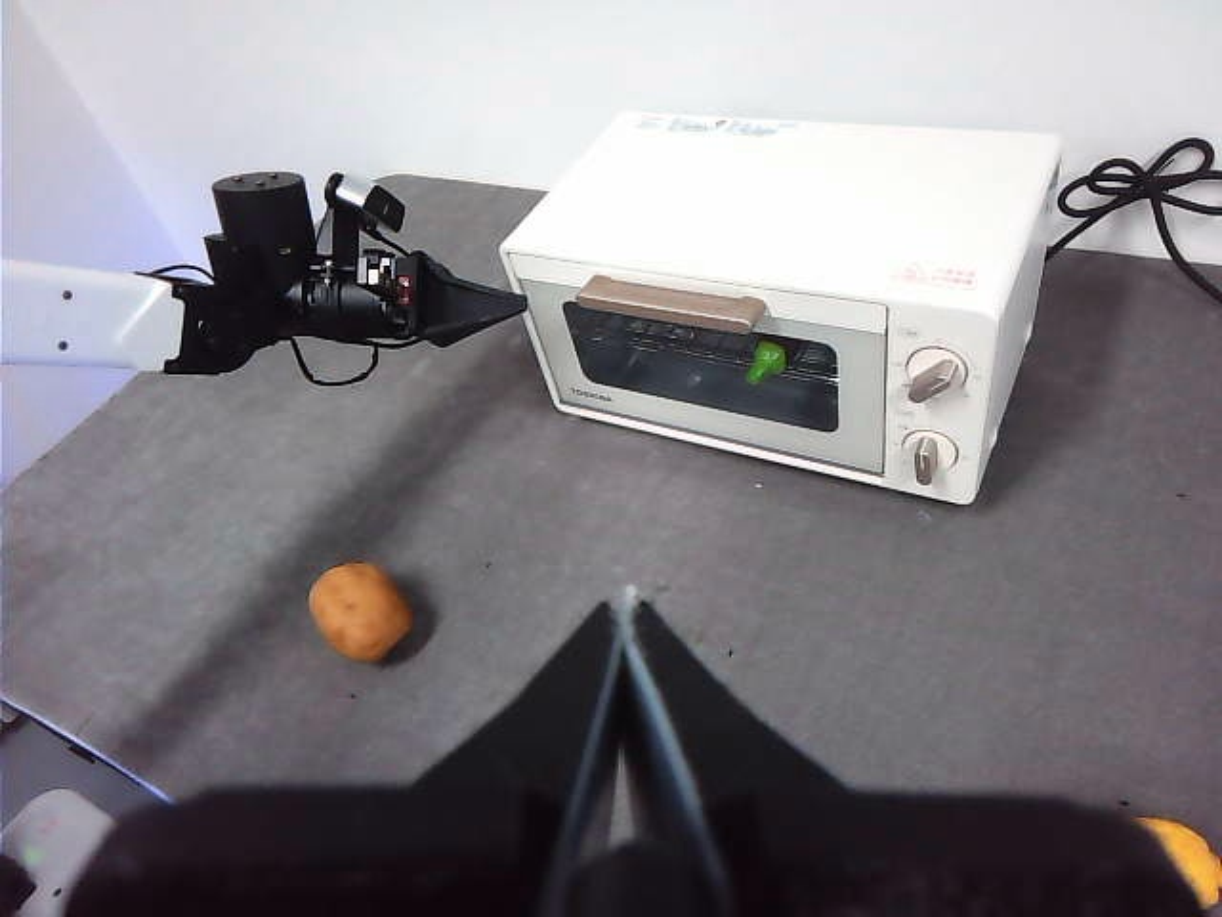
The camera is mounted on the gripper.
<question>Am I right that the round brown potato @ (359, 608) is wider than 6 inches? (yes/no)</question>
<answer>no</answer>
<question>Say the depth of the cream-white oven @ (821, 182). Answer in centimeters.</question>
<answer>I'd estimate 62.6 centimeters.</answer>
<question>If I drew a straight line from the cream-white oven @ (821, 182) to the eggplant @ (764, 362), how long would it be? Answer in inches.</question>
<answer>Best guess: 5.5 inches.</answer>
